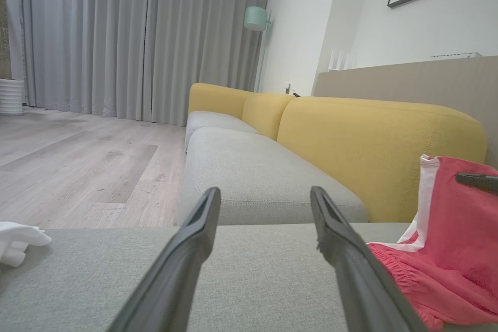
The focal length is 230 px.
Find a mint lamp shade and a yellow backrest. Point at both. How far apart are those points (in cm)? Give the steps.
Mint lamp shade: at (256, 14), depth ≈ 276.9 cm
Yellow backrest: at (363, 139), depth ≈ 84.6 cm
Offset across the image ≈ 193.6 cm
Depth offset = 276.9 − 84.6 = 192.3 cm
Distance = √(offset across the image² + depth offset²) = √(193.6² + 192.3²) = 272.9 cm
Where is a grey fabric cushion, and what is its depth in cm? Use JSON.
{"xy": [238, 162], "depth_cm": 78.2}
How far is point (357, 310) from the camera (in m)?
0.061
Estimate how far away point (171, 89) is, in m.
3.228
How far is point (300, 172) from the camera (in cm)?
81.1
